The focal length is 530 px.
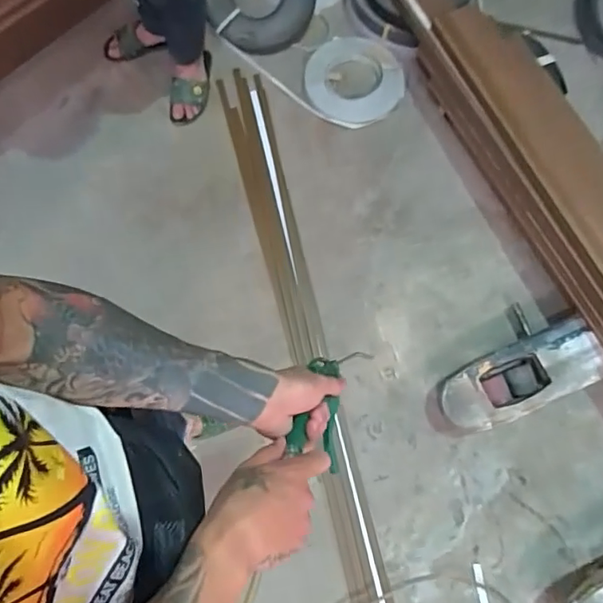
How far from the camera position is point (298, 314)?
4.599 feet

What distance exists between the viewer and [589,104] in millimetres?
1466

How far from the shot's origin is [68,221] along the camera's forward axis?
4.426ft

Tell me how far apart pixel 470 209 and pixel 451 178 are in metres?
0.097

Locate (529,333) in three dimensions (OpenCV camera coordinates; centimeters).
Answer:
(55.9, 7.5, 129.9)

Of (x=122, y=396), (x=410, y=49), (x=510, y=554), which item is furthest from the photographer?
(x=410, y=49)

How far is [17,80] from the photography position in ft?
4.669

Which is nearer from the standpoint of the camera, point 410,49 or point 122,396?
point 122,396

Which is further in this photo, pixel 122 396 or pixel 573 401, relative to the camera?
pixel 573 401

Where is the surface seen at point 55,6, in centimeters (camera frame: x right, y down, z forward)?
(-51.3, -61.5, 108.8)

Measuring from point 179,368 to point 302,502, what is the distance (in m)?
0.162

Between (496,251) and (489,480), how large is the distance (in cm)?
56.2

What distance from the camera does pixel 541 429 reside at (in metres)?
1.292

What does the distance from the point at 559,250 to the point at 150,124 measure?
44.51 inches

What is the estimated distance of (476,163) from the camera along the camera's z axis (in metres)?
1.415

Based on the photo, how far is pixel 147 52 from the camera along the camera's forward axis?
149.4cm

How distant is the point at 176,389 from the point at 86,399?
0.236 feet

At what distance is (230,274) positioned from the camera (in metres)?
1.393

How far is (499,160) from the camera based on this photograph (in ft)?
4.492

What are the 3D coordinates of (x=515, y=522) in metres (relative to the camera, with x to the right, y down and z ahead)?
(0.510, 0.523, 1.266)

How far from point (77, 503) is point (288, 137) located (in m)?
1.305

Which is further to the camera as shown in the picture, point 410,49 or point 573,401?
point 410,49

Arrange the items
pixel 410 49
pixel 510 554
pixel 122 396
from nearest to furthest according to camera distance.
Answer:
pixel 122 396 → pixel 510 554 → pixel 410 49
